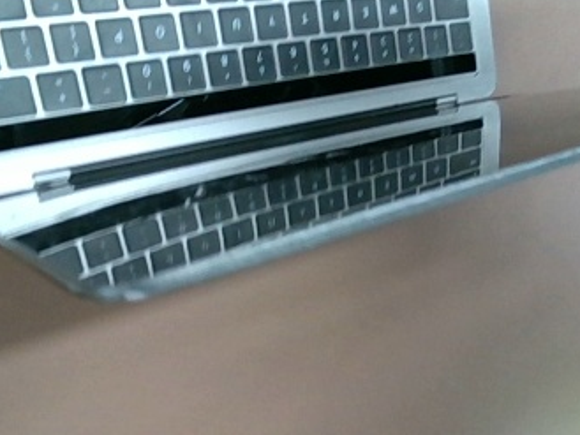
**Pixel 166,210 — depth?**
26.3 centimeters.

**Pixel 545,23 or pixel 120,168: which one is farther away from the camera?**
Pixel 545,23.

**How far does the camera sit from pixel 145,94?**
30.0 centimeters.

